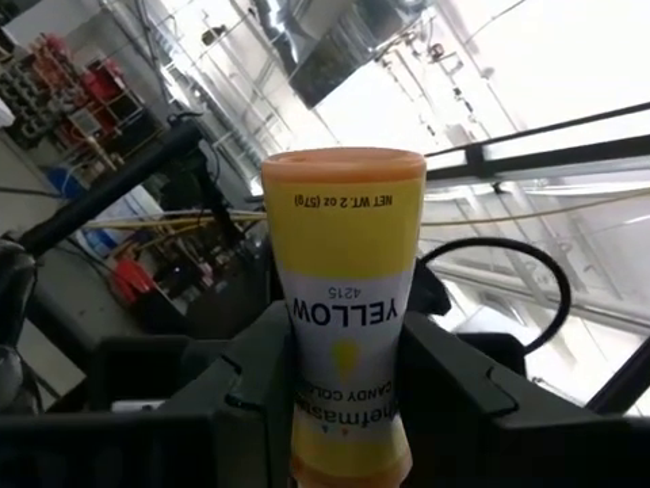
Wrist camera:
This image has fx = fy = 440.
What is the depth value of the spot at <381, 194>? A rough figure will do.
8 centimeters, roughly.
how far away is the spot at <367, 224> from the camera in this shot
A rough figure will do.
That's 8 centimeters.
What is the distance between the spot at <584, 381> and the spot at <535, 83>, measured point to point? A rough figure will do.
About 192 centimeters, straight-line.
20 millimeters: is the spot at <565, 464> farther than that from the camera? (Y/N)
Y.
